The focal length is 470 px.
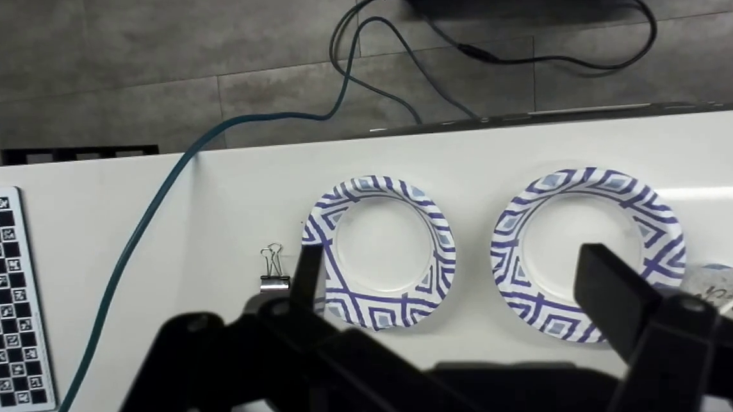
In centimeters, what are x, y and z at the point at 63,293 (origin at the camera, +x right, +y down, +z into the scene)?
(-38.7, 11.3, 60.1)

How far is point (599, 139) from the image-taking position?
1.372ft

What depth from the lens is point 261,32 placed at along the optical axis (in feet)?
4.39

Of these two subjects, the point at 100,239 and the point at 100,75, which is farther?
the point at 100,75

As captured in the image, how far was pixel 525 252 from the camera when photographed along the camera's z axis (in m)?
0.44

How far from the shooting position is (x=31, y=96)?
61.68 inches

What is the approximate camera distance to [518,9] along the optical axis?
3.827 ft

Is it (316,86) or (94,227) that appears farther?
(316,86)

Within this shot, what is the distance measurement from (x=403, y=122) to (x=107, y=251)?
877mm

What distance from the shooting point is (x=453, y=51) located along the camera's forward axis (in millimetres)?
1223

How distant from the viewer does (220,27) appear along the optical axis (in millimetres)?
1367

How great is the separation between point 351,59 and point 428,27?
222 mm

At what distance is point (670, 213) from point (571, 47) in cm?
91.4

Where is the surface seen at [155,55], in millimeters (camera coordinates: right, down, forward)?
(-645, -460, 1432)

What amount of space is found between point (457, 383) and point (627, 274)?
7.3 cm

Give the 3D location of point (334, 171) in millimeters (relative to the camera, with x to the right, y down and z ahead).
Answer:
(-34, -36, 488)

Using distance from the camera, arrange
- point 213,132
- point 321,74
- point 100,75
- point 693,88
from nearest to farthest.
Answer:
1. point 213,132
2. point 693,88
3. point 321,74
4. point 100,75

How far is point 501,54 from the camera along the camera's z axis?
119.7 centimetres

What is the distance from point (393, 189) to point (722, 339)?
1.095 feet

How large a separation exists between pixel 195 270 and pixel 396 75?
2.908 ft

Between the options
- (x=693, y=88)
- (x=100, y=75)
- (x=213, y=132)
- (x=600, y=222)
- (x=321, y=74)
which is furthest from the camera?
(x=100, y=75)

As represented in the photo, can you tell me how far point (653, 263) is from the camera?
396 mm

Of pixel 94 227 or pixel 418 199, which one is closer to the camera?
pixel 418 199
